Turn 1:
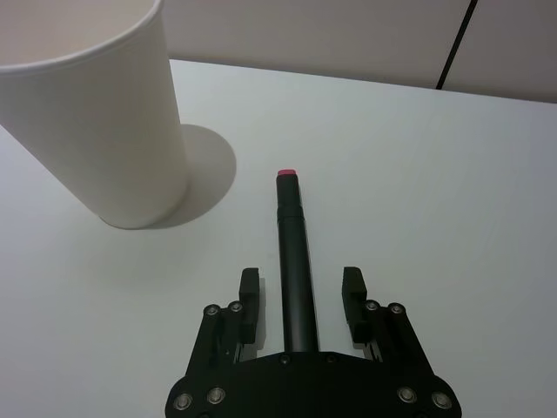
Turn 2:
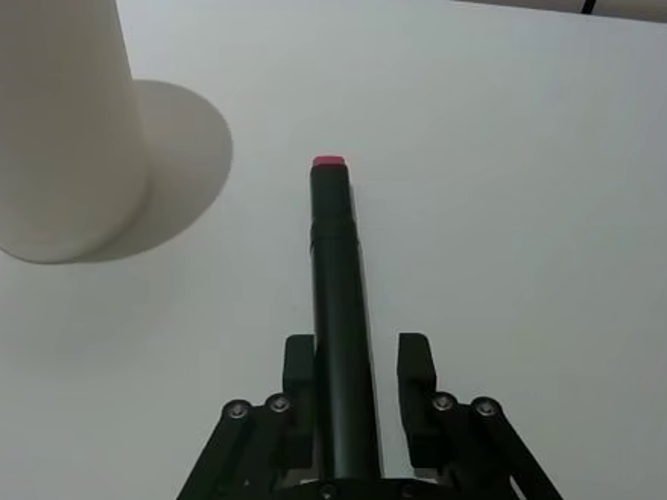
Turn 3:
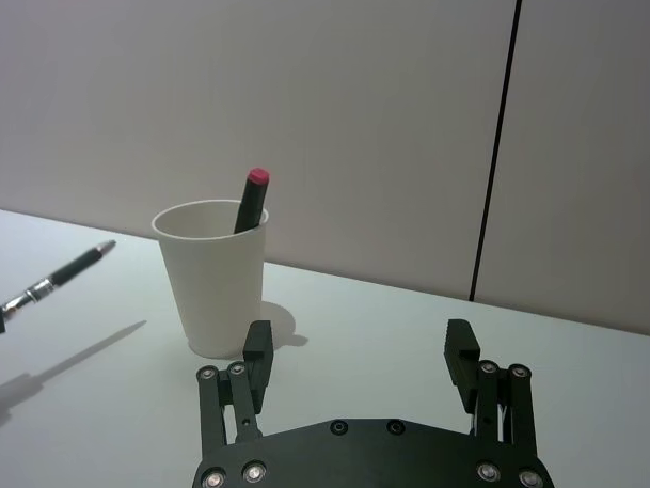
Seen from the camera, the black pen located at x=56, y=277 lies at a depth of 31.4 centimetres.
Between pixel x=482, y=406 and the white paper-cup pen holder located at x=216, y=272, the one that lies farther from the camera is the white paper-cup pen holder located at x=216, y=272.
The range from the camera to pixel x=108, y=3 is 46.1 centimetres.
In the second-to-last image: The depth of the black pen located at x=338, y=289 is 18.2 centimetres.
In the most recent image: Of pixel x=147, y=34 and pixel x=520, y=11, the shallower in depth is pixel x=520, y=11.
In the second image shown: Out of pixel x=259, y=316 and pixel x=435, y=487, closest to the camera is pixel x=435, y=487.
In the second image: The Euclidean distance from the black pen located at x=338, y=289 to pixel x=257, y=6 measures 16.4 centimetres.
